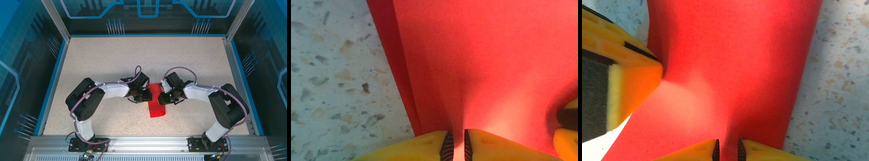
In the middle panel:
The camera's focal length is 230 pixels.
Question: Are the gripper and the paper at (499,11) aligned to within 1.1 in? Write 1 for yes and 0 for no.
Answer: 0

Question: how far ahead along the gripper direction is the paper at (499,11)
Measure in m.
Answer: About 0.015 m along the axis.

